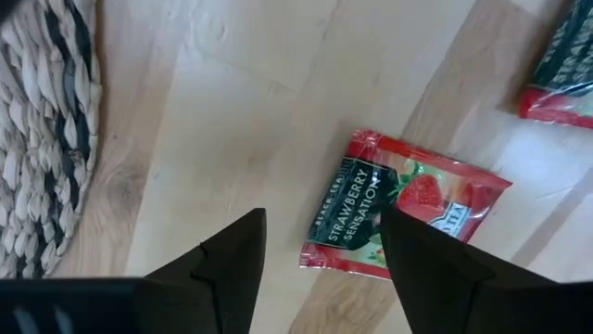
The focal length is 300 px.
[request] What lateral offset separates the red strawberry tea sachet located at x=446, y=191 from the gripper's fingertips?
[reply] Right by 5.3 cm
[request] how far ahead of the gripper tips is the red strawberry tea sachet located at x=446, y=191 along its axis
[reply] About 2.1 cm
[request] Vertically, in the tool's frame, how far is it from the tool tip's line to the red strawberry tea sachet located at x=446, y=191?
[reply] Up by 0.3 cm
